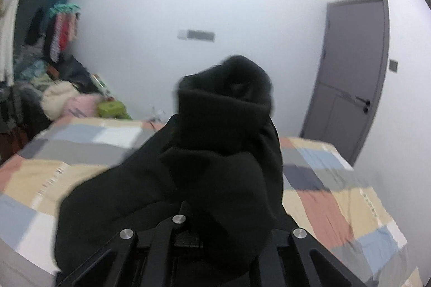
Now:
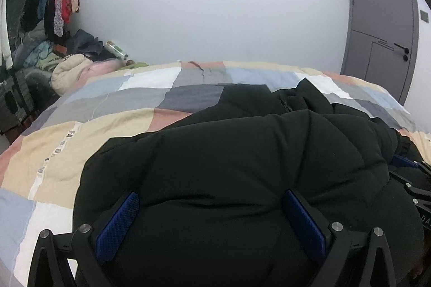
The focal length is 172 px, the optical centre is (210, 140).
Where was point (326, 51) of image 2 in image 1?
[290, 104]
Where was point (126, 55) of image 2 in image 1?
[108, 91]
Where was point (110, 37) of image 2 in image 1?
[97, 70]
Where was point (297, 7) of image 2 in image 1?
[265, 63]
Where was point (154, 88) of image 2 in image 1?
[117, 146]
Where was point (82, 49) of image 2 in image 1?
[72, 77]
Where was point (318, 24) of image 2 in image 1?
[285, 78]
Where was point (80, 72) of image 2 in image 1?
[67, 100]
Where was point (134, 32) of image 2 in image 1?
[118, 71]
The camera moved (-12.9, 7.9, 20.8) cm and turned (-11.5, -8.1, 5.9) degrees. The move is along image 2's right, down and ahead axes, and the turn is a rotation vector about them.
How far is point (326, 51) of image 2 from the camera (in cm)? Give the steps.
Same point in image 1: (290, 104)
Lens distortion: too large to triangulate
Depth ≈ 131.3 cm
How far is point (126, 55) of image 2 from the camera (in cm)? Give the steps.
Same point in image 1: (108, 91)
Lens distortion: too large to triangulate
Depth ≈ 136.4 cm
